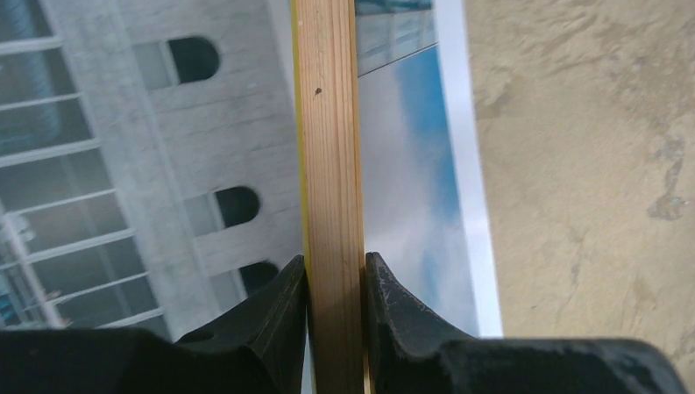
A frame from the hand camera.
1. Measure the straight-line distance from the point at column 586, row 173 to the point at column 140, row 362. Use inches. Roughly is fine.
Around 10in.
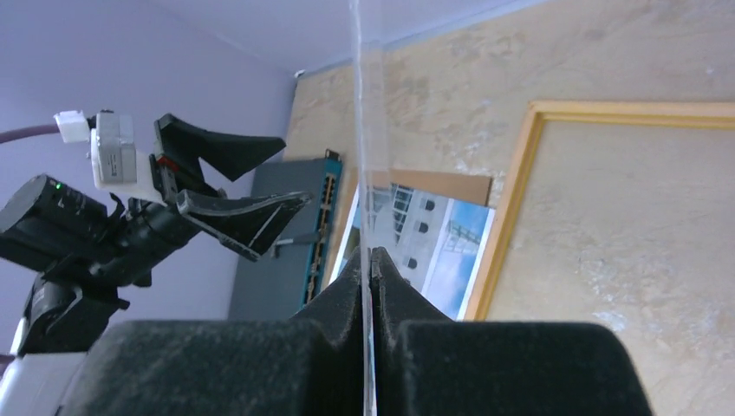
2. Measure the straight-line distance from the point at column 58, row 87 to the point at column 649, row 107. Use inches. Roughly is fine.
Around 37in.
